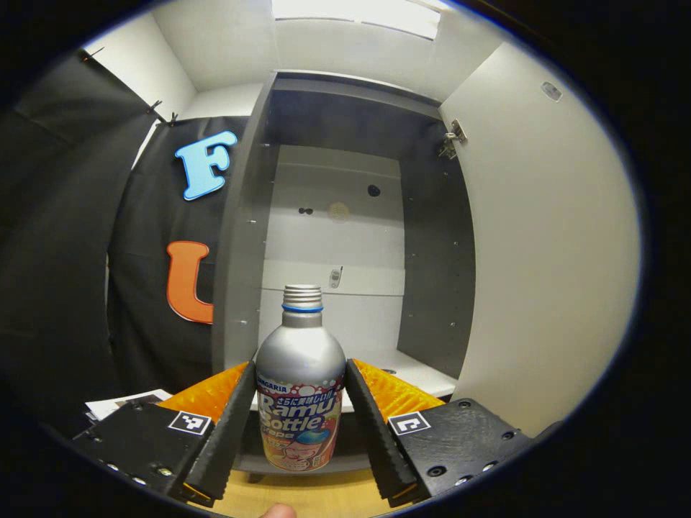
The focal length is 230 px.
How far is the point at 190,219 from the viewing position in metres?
0.626

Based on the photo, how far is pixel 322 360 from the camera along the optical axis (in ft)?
0.361

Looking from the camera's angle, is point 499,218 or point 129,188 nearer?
point 499,218

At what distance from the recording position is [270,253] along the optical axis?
0.481 metres

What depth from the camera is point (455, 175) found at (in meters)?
0.365

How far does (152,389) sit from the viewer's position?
1.587ft

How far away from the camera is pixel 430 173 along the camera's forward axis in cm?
45.7

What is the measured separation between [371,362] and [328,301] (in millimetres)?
179

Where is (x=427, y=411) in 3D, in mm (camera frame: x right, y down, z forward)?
(37, 69, 71)

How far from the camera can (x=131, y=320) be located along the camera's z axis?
1.629ft

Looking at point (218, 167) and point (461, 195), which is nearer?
point (461, 195)

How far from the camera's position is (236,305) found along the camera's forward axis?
9.73 inches

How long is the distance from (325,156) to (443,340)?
0.567 m

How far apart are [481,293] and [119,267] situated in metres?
0.977

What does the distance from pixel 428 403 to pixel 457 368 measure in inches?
11.74

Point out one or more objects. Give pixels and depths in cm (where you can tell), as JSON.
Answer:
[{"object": "open door", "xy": [540, 251]}, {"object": "silver bottle", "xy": [301, 388], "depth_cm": 10.0}, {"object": "open grey cabinet", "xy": [345, 216], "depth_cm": 54.8}, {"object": "white shelf", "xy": [417, 370], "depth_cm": 36.8}]

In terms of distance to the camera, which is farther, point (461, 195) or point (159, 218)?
point (159, 218)

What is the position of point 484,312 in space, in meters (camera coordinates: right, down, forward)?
(0.206, 0.085, 0.283)
